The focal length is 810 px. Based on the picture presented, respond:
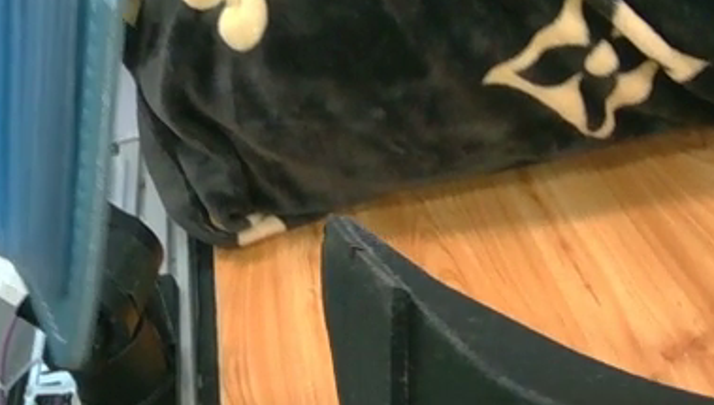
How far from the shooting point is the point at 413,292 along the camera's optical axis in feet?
0.356

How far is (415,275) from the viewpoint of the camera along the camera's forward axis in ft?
0.381

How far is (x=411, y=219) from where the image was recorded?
646 millimetres

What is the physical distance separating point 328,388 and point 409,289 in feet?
1.470

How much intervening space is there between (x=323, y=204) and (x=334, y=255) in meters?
0.504

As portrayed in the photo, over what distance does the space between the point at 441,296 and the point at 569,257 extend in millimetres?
503

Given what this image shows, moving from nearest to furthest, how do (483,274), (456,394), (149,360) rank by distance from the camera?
(456,394) < (149,360) < (483,274)

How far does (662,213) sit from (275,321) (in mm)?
274

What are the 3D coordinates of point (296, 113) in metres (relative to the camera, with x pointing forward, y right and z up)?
(0.565, -0.043, 0.061)

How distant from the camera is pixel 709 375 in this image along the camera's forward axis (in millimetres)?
517

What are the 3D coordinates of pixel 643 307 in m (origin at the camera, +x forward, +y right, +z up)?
(0.556, 0.170, -0.063)

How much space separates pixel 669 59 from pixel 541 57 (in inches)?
2.99

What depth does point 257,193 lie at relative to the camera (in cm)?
62.1

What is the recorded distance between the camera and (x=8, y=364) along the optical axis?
1.949ft

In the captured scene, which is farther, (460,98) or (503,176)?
(503,176)

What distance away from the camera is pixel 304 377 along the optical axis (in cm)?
55.3

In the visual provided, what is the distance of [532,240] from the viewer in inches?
24.12

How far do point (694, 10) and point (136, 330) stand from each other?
389 millimetres

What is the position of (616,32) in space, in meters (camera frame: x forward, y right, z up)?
(0.541, 0.157, 0.107)

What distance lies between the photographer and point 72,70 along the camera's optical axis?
16.3 centimetres

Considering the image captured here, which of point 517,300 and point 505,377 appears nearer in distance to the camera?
point 505,377

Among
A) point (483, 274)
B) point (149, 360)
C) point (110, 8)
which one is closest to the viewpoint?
point (110, 8)

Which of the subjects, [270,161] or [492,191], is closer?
[270,161]
